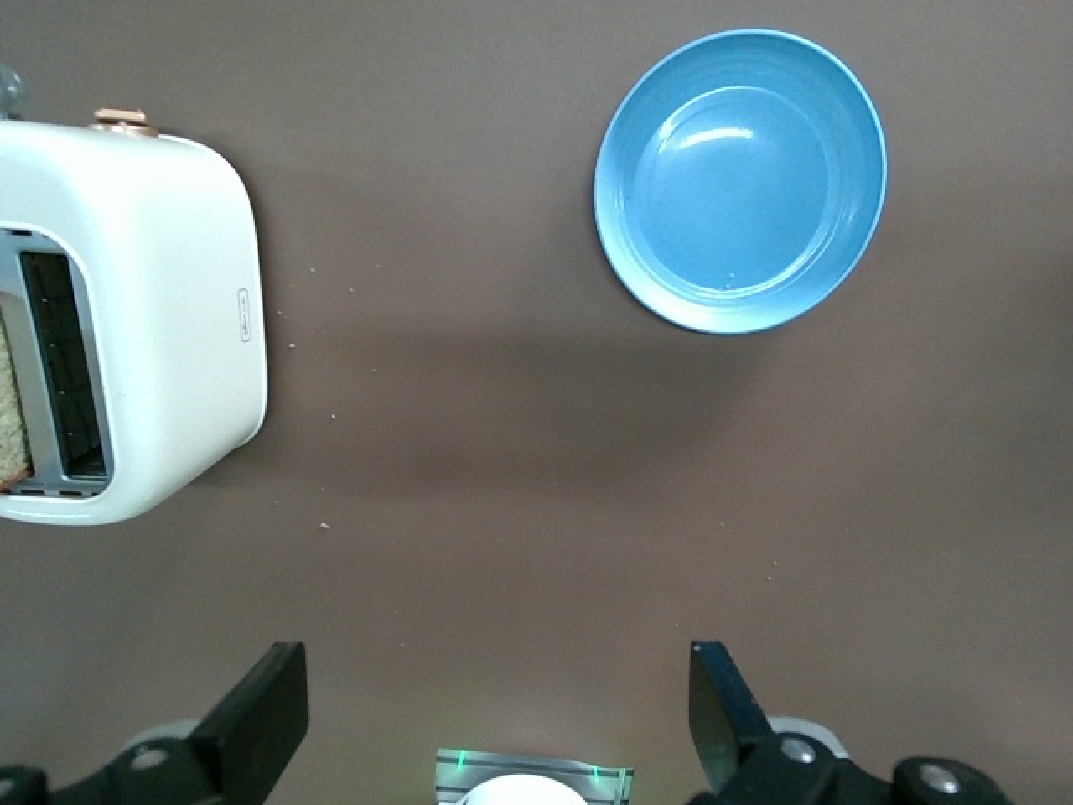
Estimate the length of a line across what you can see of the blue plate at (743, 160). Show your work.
True size ≈ 19.7 cm
Opposite edges: (596, 181), (886, 181)
Size in pixels = 886 − 596 = 290 px
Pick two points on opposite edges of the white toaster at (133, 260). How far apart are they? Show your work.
True size ≈ 25.9 cm
Opposite edges: (133, 113), (133, 515)
Size in pixels = 515 − 113 = 402 px
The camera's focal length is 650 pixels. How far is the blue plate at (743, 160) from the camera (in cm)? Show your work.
Distance = focal length × true size ÷ size in pixels = 650 × 19.7 ÷ 290 = 44.2 cm
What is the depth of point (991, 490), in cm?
53.7
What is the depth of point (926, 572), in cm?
56.3
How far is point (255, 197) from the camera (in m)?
0.47
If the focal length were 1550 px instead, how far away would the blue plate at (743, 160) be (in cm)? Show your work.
Distance = focal length × true size ÷ size in pixels = 1550 × 19.7 ÷ 290 = 105.3 cm
